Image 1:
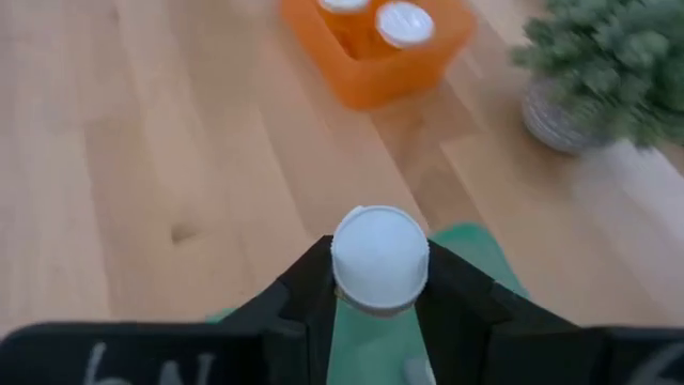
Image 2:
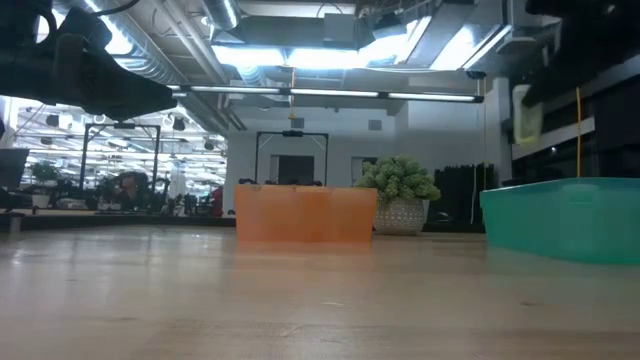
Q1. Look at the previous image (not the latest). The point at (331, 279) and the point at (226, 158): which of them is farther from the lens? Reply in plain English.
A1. Between the point at (331, 279) and the point at (226, 158), the more distant from the lens is the point at (226, 158).

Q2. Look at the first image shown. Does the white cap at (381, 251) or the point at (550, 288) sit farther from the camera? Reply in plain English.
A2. Comparing the white cap at (381, 251) with the point at (550, 288), the object at greater depth is the point at (550, 288).

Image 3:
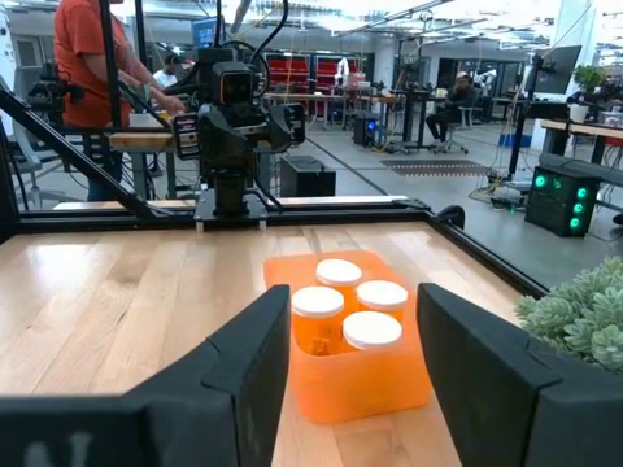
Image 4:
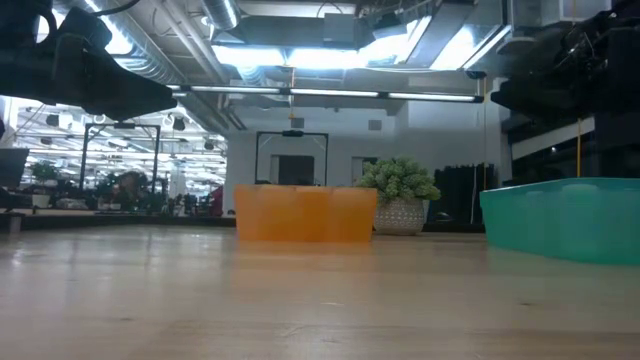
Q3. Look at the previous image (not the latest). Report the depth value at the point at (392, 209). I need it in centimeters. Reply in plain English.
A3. Relative to the camera, the point at (392, 209) sits at a depth of 85.0 centimetres.

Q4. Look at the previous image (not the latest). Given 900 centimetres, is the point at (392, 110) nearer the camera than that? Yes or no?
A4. Yes.

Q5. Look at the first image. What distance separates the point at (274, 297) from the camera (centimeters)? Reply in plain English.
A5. Looking through the camera, the point at (274, 297) is about 6.7 centimetres away.

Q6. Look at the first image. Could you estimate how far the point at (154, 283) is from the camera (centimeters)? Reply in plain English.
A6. From the lens, the point at (154, 283) is about 24.5 centimetres away.

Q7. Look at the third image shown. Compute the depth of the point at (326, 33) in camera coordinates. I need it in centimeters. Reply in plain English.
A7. The point at (326, 33) sits 470.0 centimetres from the camera.

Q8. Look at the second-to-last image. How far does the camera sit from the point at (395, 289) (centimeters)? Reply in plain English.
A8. The point at (395, 289) is at a depth of 39.5 centimetres.

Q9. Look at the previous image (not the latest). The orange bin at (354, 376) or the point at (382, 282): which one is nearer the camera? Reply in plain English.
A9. Of the point at (382, 282) and the orange bin at (354, 376), the one nearer the lens is the orange bin at (354, 376).

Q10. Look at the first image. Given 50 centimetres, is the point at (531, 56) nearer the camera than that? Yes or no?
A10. Yes.

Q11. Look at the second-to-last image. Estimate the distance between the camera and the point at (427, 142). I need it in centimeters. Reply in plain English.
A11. The camera sees the point at (427, 142) at a depth of 512.8 centimetres.

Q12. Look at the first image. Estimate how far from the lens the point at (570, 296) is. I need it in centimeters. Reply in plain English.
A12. The distance between the lens and the point at (570, 296) is 26.8 centimetres.

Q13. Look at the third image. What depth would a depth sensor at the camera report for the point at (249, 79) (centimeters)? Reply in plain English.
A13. The photo places the point at (249, 79) at a depth of 56.9 centimetres.

